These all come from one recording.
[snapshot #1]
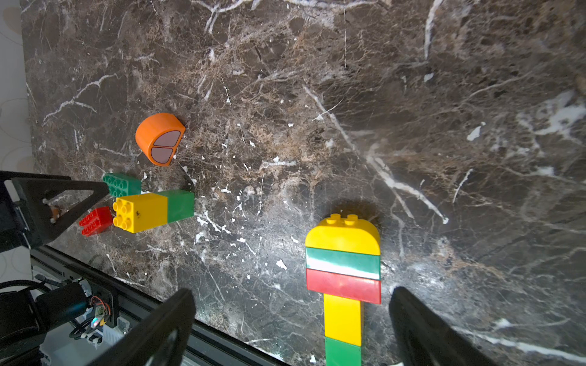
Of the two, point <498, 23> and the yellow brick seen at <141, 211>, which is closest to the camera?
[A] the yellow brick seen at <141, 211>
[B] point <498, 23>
B

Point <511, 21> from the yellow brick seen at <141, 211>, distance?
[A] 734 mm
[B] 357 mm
B

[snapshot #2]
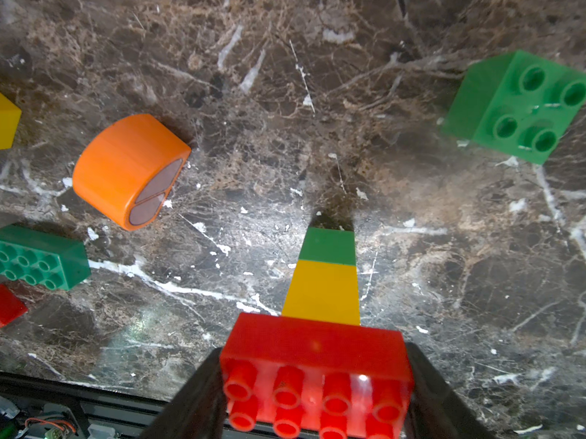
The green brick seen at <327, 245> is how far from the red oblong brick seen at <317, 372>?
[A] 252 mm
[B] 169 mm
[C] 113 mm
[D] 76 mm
D

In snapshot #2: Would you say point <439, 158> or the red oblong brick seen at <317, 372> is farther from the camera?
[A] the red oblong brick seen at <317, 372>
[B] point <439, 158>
B

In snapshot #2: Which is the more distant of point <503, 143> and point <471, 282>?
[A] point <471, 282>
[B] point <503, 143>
A

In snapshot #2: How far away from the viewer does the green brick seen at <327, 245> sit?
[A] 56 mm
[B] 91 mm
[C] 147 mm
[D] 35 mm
C

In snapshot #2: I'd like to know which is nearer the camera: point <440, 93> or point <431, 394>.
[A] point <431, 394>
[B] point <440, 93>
A

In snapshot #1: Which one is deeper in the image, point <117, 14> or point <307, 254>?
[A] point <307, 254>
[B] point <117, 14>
B

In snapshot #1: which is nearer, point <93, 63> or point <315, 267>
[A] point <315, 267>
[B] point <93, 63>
A

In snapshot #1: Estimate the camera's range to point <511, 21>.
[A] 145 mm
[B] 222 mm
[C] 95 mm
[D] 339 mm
A

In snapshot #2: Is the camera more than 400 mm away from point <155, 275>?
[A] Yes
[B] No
B

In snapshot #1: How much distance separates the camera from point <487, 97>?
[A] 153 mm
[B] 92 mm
A

